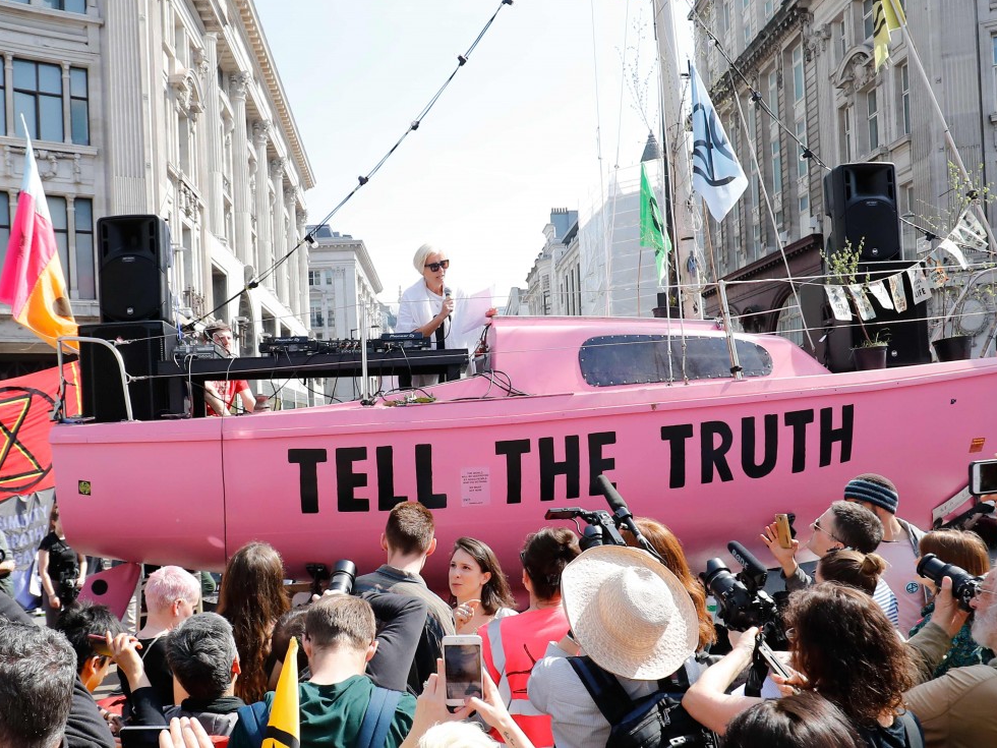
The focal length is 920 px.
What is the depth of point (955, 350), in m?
8.570
